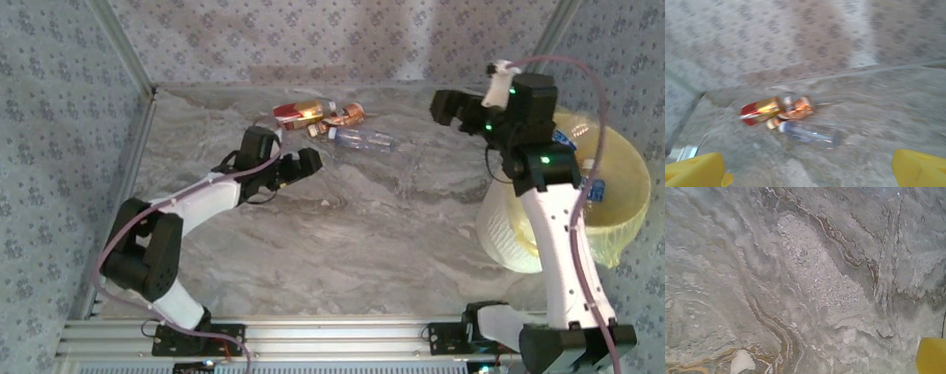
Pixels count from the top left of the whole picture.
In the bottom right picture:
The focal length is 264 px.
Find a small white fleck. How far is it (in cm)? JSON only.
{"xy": [742, 362], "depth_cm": 19.7}
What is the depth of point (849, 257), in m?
0.292
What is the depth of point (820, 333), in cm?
25.3
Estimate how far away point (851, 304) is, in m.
0.288
